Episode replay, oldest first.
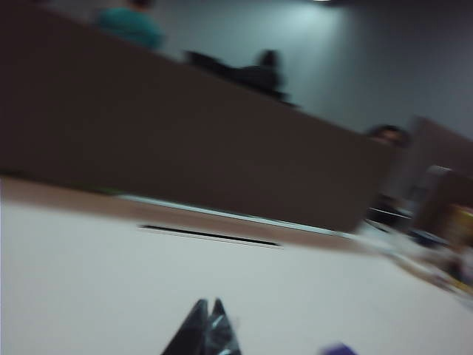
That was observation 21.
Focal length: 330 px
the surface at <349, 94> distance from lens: 160 in
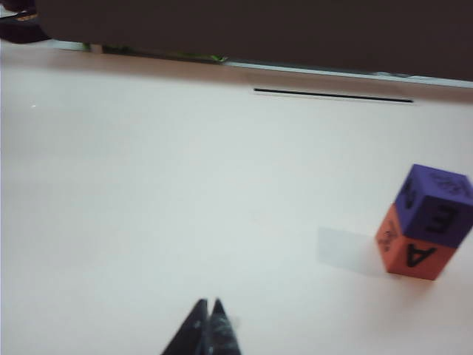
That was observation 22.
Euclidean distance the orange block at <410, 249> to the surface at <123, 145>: 14 in
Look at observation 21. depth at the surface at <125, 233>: 26 in
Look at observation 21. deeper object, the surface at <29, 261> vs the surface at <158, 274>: the surface at <158, 274>
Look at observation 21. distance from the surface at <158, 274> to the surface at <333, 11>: 186 in
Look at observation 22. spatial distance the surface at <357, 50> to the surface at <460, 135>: 12 in
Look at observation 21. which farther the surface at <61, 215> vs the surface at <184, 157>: the surface at <184, 157>
